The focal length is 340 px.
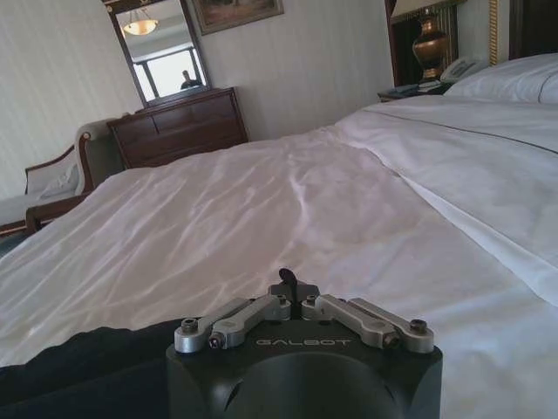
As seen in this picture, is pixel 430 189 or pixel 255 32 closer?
pixel 430 189

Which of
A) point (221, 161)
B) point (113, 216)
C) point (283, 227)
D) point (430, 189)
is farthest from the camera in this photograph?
point (221, 161)

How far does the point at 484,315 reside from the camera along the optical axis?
358 millimetres

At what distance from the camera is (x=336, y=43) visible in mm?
3235

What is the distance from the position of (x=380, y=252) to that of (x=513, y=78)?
1225 millimetres

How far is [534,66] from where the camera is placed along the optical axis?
1294mm

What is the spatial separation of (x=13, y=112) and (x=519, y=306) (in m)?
4.159

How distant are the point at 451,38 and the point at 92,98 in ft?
10.147

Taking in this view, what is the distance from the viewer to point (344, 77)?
3.346 meters

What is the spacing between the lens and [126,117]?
2.935 meters

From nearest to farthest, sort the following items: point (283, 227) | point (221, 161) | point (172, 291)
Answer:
point (172, 291) → point (283, 227) → point (221, 161)

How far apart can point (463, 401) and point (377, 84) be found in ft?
11.534

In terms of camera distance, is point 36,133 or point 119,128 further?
point 36,133

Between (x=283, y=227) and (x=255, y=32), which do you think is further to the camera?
(x=255, y=32)

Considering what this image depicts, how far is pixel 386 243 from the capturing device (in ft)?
1.683

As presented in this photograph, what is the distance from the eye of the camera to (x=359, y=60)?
3.297 metres

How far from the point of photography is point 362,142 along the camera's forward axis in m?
1.049

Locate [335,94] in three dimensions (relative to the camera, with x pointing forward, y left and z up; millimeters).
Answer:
(3403, -605, 1177)

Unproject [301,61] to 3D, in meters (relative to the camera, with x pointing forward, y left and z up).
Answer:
(3.279, -0.256, 1.456)

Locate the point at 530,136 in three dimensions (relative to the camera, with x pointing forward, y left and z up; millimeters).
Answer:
(611, -463, 137)

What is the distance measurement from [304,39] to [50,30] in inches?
91.07

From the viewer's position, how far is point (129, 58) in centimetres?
311.6

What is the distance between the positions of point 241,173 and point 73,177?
236.3 cm
